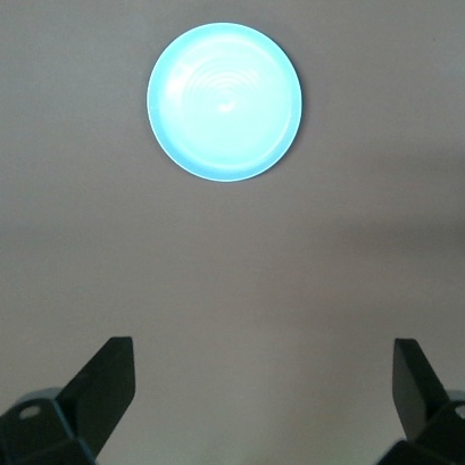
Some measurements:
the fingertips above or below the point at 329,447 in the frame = above
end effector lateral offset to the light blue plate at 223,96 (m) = left 0.072
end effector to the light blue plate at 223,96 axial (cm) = 38.3
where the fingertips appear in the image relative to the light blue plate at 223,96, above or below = below
